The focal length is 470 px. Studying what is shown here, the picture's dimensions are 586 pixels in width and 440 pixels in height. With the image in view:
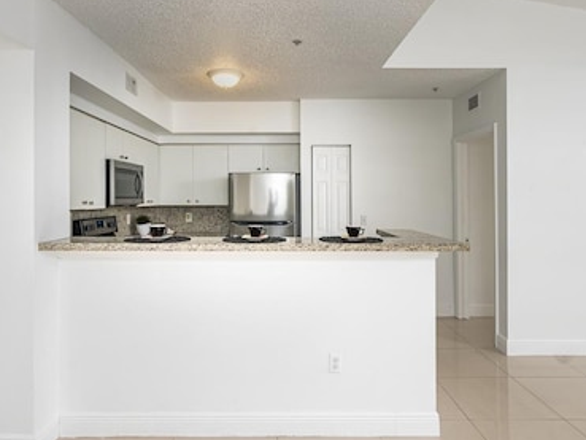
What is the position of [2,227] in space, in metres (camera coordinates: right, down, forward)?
(-1.43, 0.04, 2.33)

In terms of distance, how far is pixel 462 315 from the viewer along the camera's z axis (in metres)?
5.24

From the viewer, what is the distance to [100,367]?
2637 millimetres

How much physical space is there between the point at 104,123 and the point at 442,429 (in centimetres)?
335

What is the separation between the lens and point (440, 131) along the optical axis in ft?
16.8

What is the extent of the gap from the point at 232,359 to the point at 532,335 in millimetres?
2703

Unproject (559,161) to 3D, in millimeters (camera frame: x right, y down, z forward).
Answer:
(2217, -494, 3931)

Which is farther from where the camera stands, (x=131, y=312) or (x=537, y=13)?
(x=537, y=13)

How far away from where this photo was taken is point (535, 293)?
13.1ft

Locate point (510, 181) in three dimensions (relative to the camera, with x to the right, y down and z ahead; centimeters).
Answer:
(181, -32, 394)

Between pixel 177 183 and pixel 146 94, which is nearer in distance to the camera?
pixel 146 94

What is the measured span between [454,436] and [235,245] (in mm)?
1590

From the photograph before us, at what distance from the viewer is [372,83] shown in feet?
14.4

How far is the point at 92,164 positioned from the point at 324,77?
208 centimetres

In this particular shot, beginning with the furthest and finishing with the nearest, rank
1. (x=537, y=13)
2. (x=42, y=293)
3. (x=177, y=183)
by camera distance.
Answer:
(x=177, y=183)
(x=537, y=13)
(x=42, y=293)

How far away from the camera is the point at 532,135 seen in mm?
3934

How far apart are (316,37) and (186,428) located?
2500mm

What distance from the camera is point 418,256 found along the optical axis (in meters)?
2.61

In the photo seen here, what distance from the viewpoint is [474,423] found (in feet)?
9.19

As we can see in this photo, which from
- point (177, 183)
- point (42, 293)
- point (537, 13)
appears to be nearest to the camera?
point (42, 293)

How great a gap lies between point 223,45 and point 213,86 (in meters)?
1.22

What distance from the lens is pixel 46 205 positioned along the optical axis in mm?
2479

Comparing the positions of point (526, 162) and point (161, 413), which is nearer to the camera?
point (161, 413)
